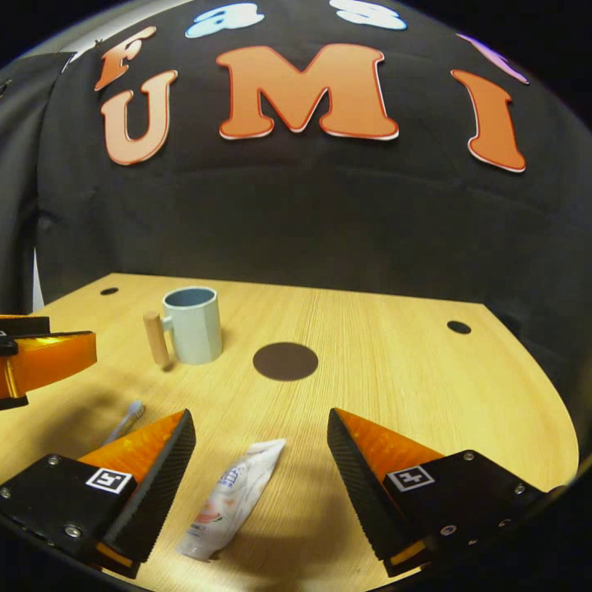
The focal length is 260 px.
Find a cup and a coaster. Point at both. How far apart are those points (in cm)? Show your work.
Cup: at (194, 324), depth ≈ 31.2 cm
Coaster: at (285, 360), depth ≈ 34.4 cm
Gap in the image plane ≈ 12.8 cm
Depth gap = 34.4 − 31.2 = 3.2 cm
Straight-line distance = √(gap in the image plane² + depth gap²) = √(12.8² + 3.2²) = 13.2 cm
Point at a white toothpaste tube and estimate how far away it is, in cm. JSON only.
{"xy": [232, 497], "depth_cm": 15.2}
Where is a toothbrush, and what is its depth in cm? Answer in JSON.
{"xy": [126, 423], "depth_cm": 22.8}
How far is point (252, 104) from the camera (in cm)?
39.2
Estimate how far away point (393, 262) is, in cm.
50.3
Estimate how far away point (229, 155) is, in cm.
48.1
